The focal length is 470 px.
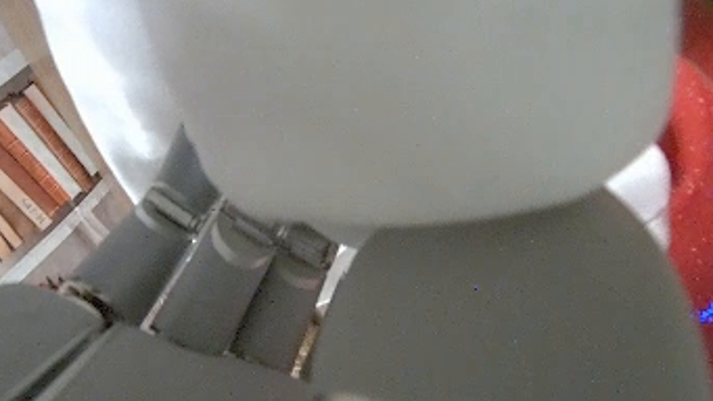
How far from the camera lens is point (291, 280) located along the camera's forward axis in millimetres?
107

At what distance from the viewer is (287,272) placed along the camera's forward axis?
0.107 metres

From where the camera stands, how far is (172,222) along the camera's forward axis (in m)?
0.100

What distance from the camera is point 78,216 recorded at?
556 mm

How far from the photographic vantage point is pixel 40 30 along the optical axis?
0.406 meters
